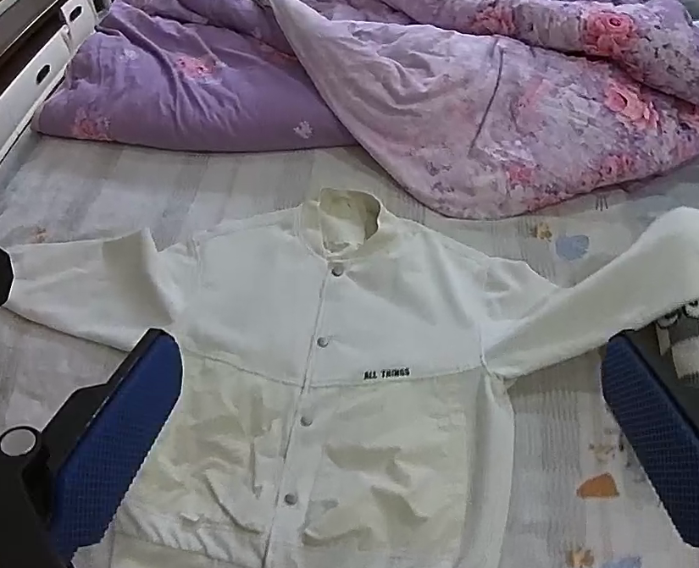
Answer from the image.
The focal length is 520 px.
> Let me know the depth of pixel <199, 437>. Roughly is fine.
72 cm.
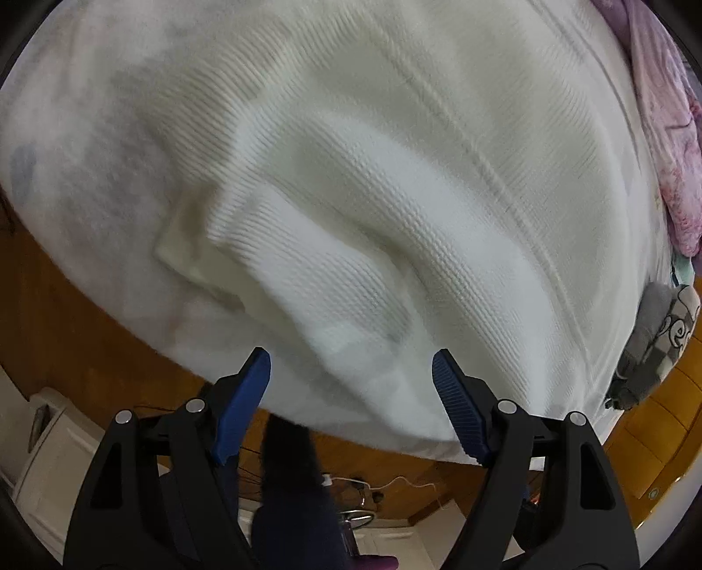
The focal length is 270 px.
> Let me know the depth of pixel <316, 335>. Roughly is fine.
14 cm.
